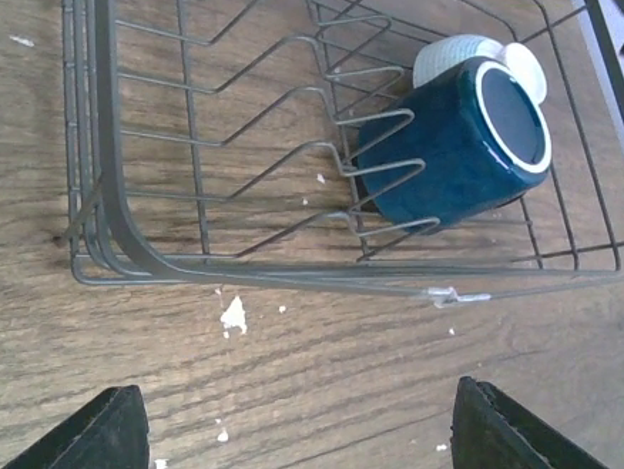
Prompt: Which way, and how far, should the hand shift sideways to be centered on the rack at <231, 49>? Use a full sentence.
Response: The arm's lateral step to align the jaws with the rack at <231, 49> is 41 mm to the left.

Prompt: Which way, and how far, should the hand shift sideways to be centered on the small dark blue mug at <479, 131>? Use a full sentence.
Response: The arm's lateral step to align the jaws with the small dark blue mug at <479, 131> is 96 mm to the right.

Prompt: How far must the end effector move forward until its tips are level with the rack at <231, 49>? Use a full sentence.
Response: Depth-wise, along the approach, the rack at <231, 49> lies in front of the fingers by 280 mm.

